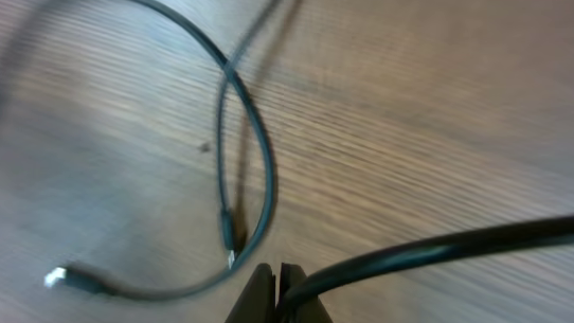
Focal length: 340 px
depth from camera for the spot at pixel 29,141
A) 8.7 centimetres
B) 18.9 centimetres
B)
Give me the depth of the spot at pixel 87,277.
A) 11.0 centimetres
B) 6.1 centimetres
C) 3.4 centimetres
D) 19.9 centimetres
D)
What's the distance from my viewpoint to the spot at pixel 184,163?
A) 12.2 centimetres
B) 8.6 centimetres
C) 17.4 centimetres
C)
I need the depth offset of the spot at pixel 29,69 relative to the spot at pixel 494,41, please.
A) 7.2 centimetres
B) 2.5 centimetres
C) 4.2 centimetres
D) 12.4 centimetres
C)
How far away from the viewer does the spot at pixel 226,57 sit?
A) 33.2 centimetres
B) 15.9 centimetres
B)
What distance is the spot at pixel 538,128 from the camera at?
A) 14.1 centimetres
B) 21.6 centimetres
A)
